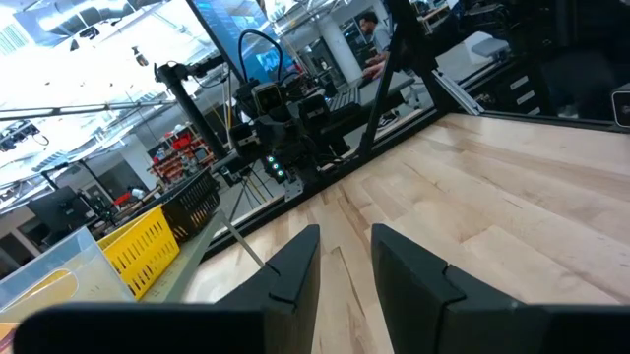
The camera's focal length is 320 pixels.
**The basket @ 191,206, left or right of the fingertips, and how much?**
left by 0.171 metres

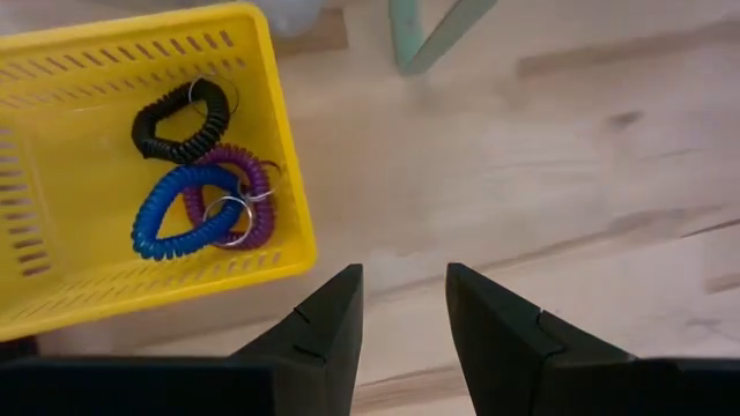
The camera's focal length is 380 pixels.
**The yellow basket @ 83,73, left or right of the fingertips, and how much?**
left by 0.144 metres

